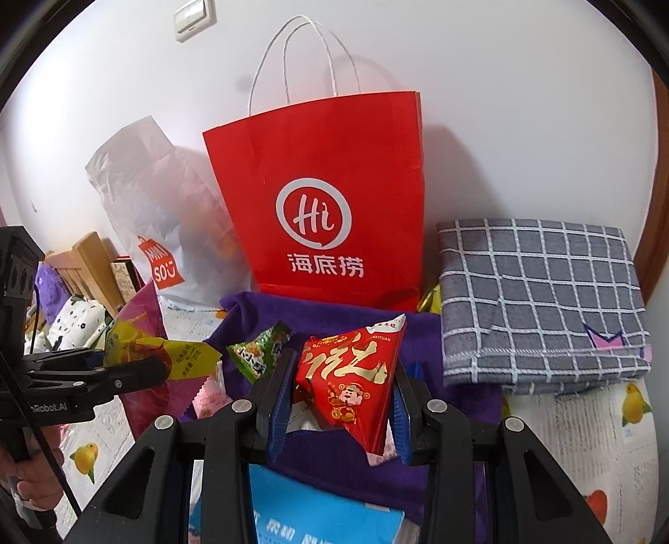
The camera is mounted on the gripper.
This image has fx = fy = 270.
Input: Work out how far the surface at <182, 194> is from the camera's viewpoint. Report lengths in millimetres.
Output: 306
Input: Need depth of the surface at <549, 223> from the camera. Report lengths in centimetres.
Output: 28.2
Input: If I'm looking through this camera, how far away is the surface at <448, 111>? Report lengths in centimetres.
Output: 27.6
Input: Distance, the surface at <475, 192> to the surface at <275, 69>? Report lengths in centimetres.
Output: 33.6
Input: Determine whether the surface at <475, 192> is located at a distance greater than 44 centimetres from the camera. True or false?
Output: False.
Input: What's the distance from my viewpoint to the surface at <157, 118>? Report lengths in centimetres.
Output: 37.5
